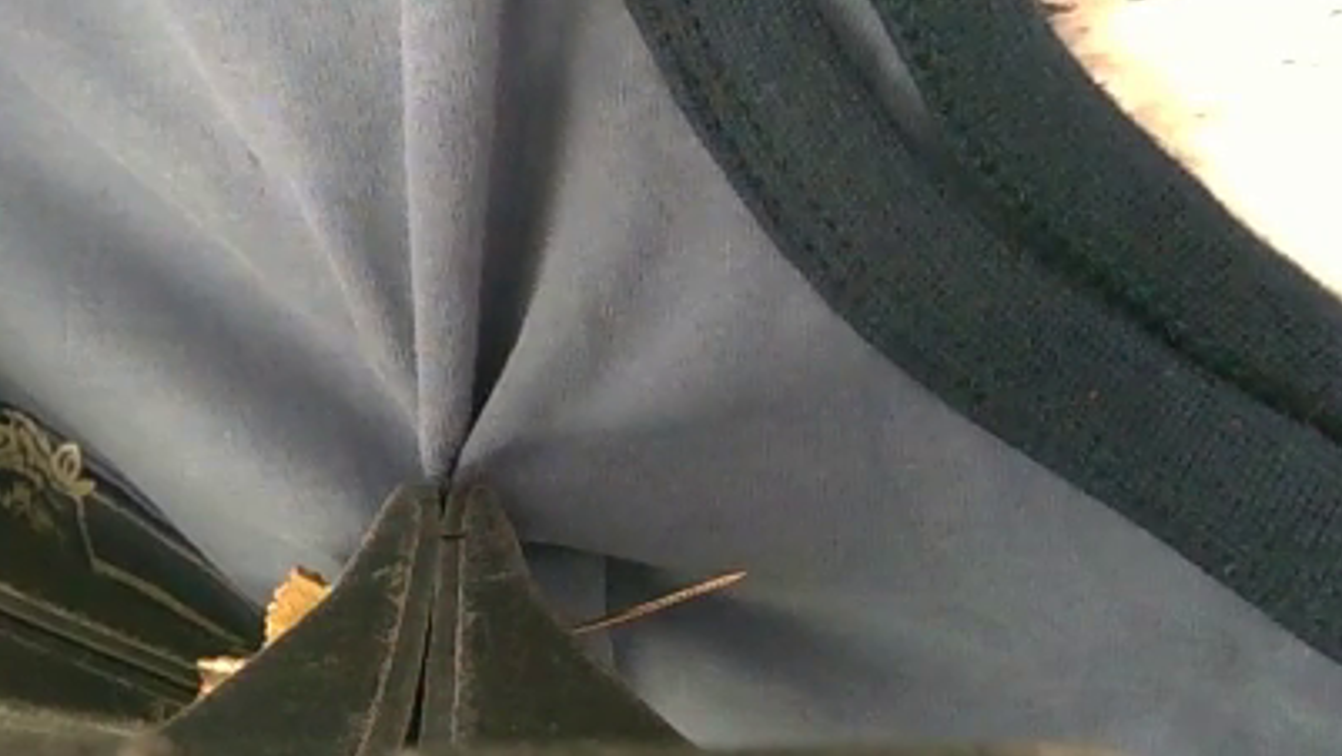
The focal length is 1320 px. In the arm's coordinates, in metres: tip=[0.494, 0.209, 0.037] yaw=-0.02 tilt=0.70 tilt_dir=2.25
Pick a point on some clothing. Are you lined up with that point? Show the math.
Clothing: pixel (326, 18)
Spot straight below the gripper: (497, 474)
Offset right in the image ≈ -0.021 m
Offset up in the image ≈ 0.054 m
Image right, in the arm's axes = (cos(yaw), sin(yaw)) = (cos(-0.02), sin(-0.02)) = (1.000, -0.020)
Image up, in the arm's axes = (-sin(yaw), cos(yaw)) = (0.020, 1.000)
Move = offset right · image right + offset up · image up = -0.021 · (1.000, -0.020) + 0.054 · (0.020, 1.000) = (-0.020, 0.054) m
New position = tip + move = (0.494, 0.209) + (-0.020, 0.054) = (0.474, 0.263) m
Distance to move = √((-0.020)² + 0.054²) = 0.058 m
Lined up (within 0.02 m)? 0.058 ≥ 0.02, so no
